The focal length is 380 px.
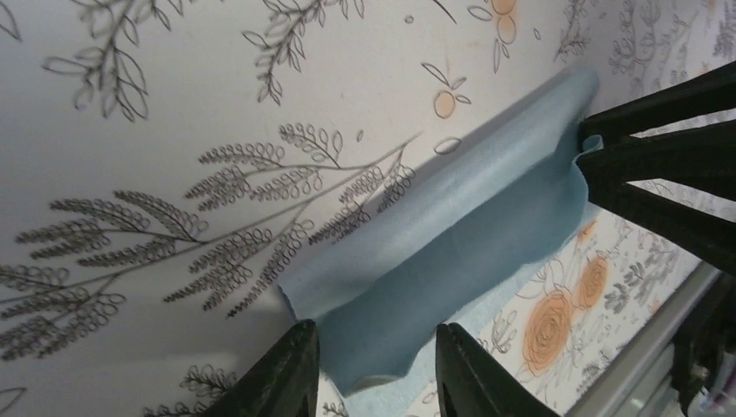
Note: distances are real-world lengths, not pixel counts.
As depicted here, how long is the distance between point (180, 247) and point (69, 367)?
0.094 ft

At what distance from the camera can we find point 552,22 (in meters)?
0.14

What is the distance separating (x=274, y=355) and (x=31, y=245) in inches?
1.82

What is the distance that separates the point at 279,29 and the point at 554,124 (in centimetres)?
10.7

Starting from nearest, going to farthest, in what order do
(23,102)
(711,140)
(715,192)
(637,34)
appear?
(23,102) → (711,140) → (715,192) → (637,34)

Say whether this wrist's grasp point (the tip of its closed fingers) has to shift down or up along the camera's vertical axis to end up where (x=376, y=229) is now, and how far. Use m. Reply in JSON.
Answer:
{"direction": "up", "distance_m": 0.028}

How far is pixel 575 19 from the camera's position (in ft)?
0.47

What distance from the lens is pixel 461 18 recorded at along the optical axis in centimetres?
11.0

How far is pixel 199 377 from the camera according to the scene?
0.273 ft

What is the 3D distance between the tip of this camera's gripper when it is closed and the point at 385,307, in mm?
16

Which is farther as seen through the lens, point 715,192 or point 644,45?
point 644,45

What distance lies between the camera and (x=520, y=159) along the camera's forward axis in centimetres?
13.2

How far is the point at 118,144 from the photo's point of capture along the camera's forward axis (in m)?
0.07

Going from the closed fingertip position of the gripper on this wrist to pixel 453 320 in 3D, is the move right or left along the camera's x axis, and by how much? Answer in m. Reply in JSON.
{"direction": "right", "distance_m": 0.027}

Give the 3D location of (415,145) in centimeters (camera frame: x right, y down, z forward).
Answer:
(1.3, -1.8, 10.8)

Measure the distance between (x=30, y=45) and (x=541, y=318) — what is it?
184 mm

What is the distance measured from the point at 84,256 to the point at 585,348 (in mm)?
221

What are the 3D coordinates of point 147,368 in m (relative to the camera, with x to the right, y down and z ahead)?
(-0.046, 0.033, 0.077)

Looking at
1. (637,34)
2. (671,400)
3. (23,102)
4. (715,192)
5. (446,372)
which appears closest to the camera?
(23,102)

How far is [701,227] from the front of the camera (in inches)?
4.85

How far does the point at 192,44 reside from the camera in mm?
72

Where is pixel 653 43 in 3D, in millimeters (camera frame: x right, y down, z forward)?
(141, -81, 184)

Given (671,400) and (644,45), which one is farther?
(671,400)

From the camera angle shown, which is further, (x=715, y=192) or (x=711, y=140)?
(x=715, y=192)

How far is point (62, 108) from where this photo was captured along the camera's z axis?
6.3cm

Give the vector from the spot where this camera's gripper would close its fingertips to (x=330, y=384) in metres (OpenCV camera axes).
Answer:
(-0.013, 0.015, 0.010)
